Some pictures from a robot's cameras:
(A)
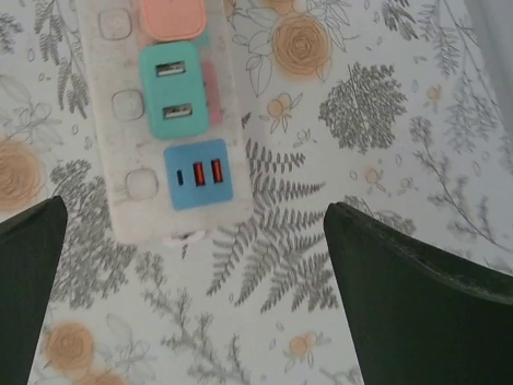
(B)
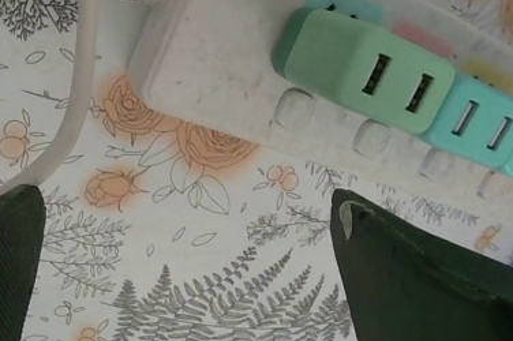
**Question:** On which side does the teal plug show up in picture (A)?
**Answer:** left

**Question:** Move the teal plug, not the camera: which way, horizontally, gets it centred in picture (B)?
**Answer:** left

